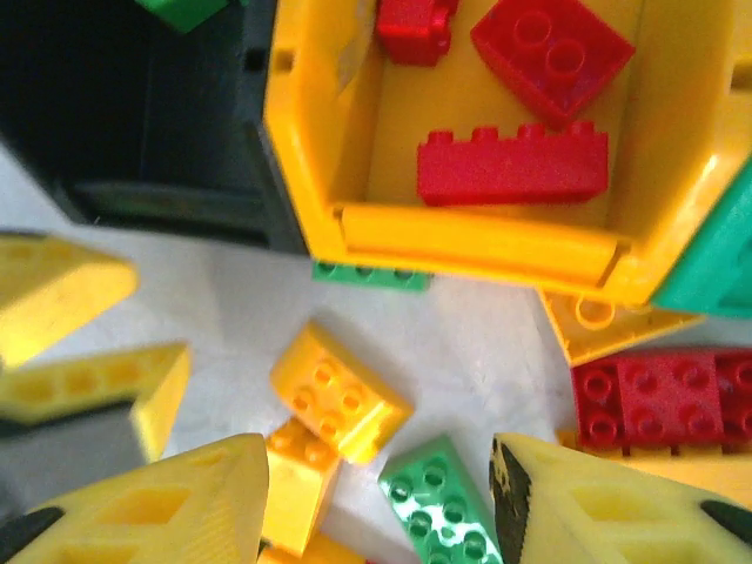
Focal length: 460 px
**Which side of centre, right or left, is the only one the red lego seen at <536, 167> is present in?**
right

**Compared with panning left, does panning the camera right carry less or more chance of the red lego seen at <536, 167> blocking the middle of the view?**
more

